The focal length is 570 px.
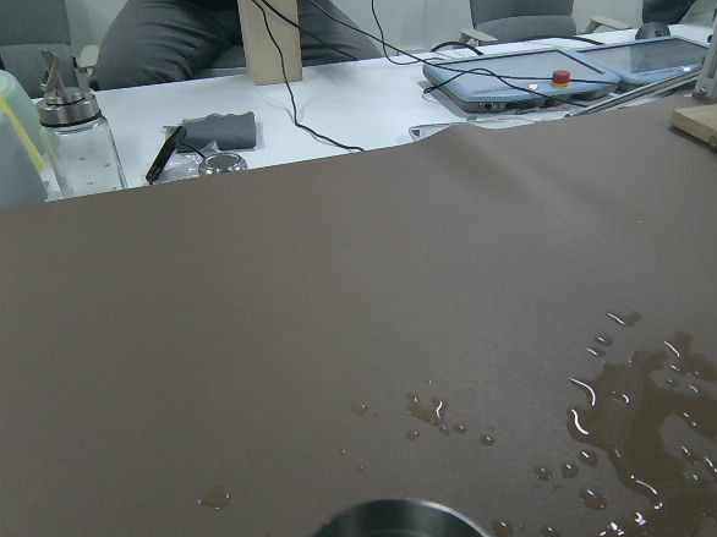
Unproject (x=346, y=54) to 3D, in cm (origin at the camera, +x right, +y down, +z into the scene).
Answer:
(-2.6, -48.3, 129.2)

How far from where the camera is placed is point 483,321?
34.4 centimetres

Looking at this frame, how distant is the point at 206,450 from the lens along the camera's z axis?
10.72 inches

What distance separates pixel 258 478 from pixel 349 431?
48 mm

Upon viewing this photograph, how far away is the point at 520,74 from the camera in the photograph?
1.009 m

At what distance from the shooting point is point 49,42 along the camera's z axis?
1873 mm

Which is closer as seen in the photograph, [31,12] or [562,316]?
[562,316]

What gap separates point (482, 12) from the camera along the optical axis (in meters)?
2.035

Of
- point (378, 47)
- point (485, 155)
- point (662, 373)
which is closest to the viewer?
point (662, 373)

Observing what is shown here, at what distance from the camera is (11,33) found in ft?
5.969

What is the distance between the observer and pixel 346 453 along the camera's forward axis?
0.268 meters

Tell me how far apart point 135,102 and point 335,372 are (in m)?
0.879

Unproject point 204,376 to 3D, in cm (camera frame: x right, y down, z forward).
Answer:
(-8.4, 5.9, 31.3)

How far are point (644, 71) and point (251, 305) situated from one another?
963 mm

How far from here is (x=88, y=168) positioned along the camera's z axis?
533mm

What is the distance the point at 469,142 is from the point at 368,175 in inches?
4.63

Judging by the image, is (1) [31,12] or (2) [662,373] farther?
(1) [31,12]

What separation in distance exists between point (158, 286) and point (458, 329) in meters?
0.199

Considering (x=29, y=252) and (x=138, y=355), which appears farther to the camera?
(x=29, y=252)

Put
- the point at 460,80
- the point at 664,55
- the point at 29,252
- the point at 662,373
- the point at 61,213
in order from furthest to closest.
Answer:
the point at 664,55 → the point at 460,80 → the point at 61,213 → the point at 29,252 → the point at 662,373

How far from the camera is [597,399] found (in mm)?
291

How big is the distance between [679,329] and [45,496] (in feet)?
1.135

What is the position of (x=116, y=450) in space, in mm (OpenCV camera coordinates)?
(-116, 87, 274)
